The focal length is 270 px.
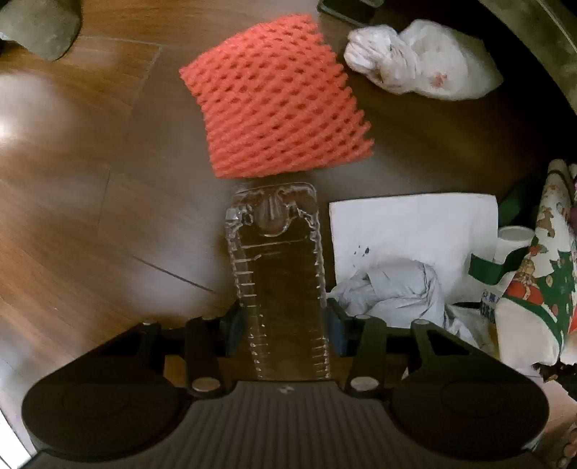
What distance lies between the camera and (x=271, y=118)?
13.7 cm

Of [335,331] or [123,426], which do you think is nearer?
[123,426]

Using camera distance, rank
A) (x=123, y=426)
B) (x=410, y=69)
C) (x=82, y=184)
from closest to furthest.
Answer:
(x=123, y=426)
(x=410, y=69)
(x=82, y=184)

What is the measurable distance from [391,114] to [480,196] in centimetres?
8.7

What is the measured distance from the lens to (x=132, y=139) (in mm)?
148

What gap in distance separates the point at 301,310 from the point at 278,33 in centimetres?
15.7

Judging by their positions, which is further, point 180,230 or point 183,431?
point 180,230

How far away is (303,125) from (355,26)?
0.288 ft

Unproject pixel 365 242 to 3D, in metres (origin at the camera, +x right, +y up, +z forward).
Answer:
(0.049, -0.002, 0.160)

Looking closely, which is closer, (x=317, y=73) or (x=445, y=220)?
(x=317, y=73)

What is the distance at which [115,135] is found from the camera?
0.482 ft

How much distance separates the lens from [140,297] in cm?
17.8

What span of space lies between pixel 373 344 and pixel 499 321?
108 mm

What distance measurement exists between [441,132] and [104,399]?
208mm

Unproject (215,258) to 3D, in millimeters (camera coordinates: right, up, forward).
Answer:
(-46, -12, 173)

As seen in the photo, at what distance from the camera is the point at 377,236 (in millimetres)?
159

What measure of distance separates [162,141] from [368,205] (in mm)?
133

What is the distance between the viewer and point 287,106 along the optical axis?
0.135m

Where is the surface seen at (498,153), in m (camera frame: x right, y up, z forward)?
(0.164, 0.067, 0.151)

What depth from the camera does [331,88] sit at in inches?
5.22

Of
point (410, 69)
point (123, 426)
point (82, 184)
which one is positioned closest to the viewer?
point (123, 426)

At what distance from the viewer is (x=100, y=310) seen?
181mm

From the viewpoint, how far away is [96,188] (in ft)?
0.507
